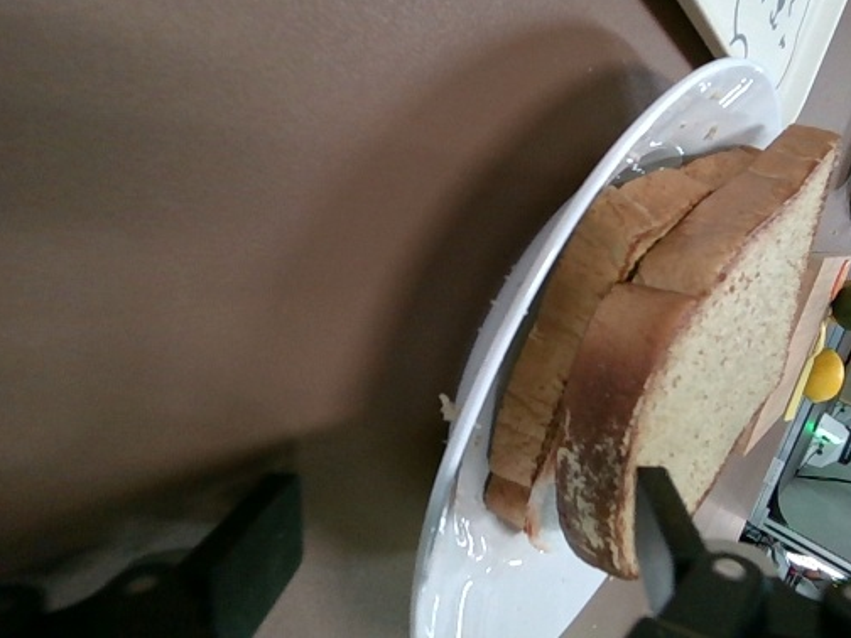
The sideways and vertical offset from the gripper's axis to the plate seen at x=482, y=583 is 0.1 centimetres to the right and 5.6 centimetres down.
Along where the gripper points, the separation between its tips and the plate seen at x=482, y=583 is 4.8 centimetres.
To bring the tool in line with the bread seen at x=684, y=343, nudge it right.
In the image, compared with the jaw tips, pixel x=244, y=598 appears lower.
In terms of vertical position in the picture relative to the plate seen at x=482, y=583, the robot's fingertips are further up.
